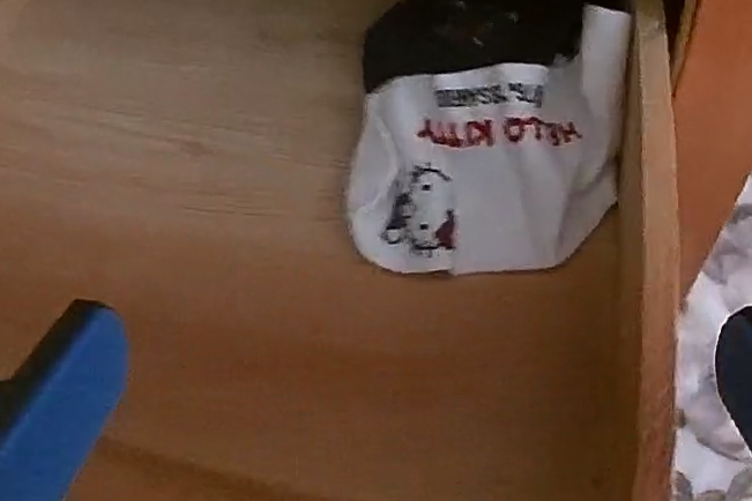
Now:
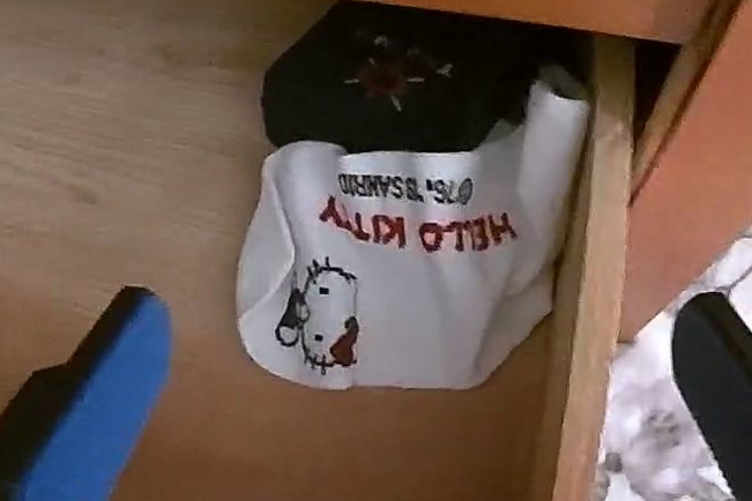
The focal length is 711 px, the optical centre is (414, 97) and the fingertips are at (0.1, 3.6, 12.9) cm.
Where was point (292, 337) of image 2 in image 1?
[399, 235]
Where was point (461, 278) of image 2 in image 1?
[541, 167]
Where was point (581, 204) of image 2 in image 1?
[632, 107]
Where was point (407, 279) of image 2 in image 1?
[495, 173]
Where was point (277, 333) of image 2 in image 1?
[385, 234]
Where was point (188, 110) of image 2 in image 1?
[291, 76]
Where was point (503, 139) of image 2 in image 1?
[564, 67]
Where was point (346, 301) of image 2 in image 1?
[445, 196]
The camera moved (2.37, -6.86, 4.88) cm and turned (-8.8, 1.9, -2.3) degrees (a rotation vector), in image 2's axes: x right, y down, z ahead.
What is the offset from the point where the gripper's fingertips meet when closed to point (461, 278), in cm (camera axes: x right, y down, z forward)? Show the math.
Same point in image 1: (541, 167)
Lens distortion: small
With the camera's turn undone = (541, 167) rotated by (8.8, -1.9, 2.3) degrees = (516, 62)
Disparity in y = 62 − 278 = -216 px
Pixels from centre = 62 − 97 = -35 px
Depth = (focal length × move down − pixels from centre × move ahead) ÷ disparity = (711 × (-6.86) − (-35) × 4.88) ÷ (-216) = (-4877.46 − (-170.8)) ÷ (-216) = -4706.66 ÷ (-216) = 21.8 cm
Right of the camera ≈ 1.5 cm
Down from the camera ≈ 5.7 cm
From the fingertips = (right, down, depth) − fingertips = (1.5, 5.7, 21.8) − (0.1, 3.6, 12.9) = (1.4, 2.1, 8.9) cm
Between the fingers? no
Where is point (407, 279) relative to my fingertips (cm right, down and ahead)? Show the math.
Same point in image 1: (495, 173)
Lens distortion: small
With the camera's turn undone = (495, 173) rotated by (8.8, -1.9, 2.3) degrees = (470, 66)
Disparity in y = 66 − 279 = -213 px
Pixels from centre = 66 − 97 = -31 px
Depth = (focal length × move down − pixels from centre × move ahead) ÷ disparity = (711 × (-6.86) − (-31) × 4.88) ÷ (-213) = (-4877.46 − (-151.28)) ÷ (-213) = -4726.18 ÷ (-213) = 22.2 cm
Right of the camera = (x − centre x) × depth ÷ focal length = (407 − 414) × 22.2 ÷ 711 = -0.2 cm
Down from the camera = (y − centre y) × depth ÷ focal length = (279 − 97) × 22.2 ÷ 711 = 5.7 cm
From the fingertips = (right, down, depth) − fingertips = (-0.2, 5.7, 22.2) − (0.1, 3.6, 12.9) = (-0.3, 2.1, 9.3) cm
Between the fingers? no
